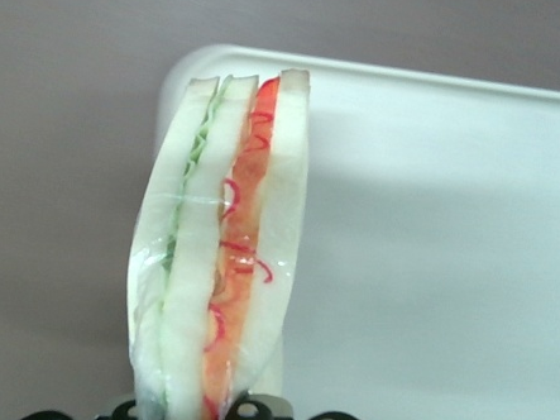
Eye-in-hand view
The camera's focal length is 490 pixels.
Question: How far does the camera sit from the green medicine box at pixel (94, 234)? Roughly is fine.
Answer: This image doesn't seem to have a green medicine box in it.

Question: Any sandwich in view?
Answer: Yep.

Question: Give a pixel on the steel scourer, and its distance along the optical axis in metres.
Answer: I can't tell, because I don't see any steel scourer.

Question: Find the depth of the tray at pixel (467, 286). Roughly is fine.
Answer: Its depth is about 0.29 metres.

